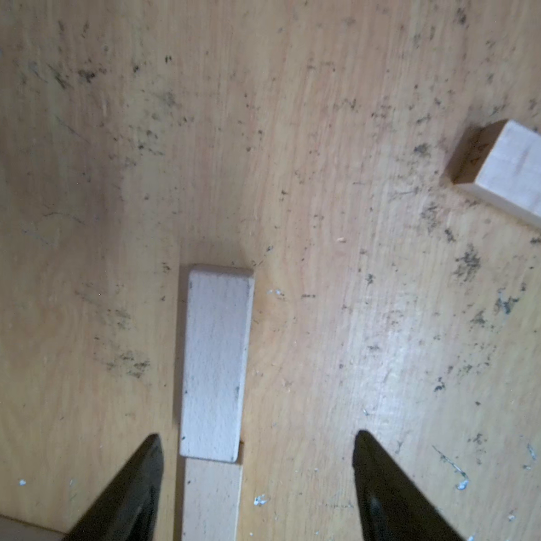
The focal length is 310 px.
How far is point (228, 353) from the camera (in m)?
0.142
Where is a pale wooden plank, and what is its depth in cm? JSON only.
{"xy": [220, 288], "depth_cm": 13.5}
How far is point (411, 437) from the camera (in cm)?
16.1
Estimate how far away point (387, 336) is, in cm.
15.0
